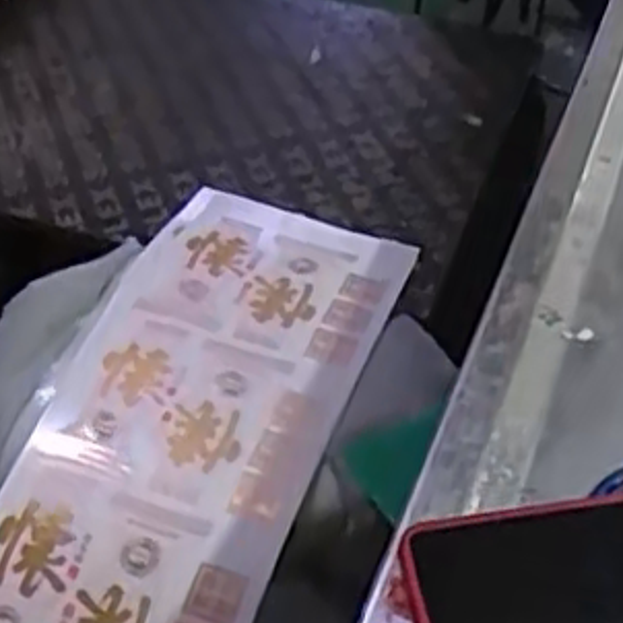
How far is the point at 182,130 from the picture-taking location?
1409 mm

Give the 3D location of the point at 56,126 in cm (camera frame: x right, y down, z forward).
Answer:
(-30.7, -22.2, 140.0)

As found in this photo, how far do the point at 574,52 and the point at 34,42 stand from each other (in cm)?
96.2

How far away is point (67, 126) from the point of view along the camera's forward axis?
1.403m

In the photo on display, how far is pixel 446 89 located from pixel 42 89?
0.514 metres

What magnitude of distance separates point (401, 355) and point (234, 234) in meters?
0.197

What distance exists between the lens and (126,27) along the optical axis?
163.7 centimetres

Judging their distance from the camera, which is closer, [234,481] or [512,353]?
[512,353]

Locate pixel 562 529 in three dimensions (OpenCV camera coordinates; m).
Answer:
(0.104, 0.091, 0.497)

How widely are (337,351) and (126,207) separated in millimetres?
434

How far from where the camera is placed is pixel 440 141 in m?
1.374

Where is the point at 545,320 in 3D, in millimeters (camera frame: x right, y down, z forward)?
(120, 5, 606)

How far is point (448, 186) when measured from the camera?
135.8 cm

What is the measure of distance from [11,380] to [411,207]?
1.830ft

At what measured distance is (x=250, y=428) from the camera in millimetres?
867

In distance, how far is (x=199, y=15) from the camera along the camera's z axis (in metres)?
1.600

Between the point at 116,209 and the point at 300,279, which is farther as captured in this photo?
the point at 116,209

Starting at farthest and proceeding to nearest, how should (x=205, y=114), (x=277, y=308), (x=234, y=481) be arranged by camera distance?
(x=205, y=114) > (x=277, y=308) > (x=234, y=481)

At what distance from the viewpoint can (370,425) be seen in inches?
34.60

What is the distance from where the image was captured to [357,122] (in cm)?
139.7

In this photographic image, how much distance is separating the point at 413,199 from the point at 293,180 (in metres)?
0.137

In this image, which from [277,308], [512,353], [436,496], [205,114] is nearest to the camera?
[436,496]

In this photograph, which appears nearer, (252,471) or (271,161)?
(252,471)
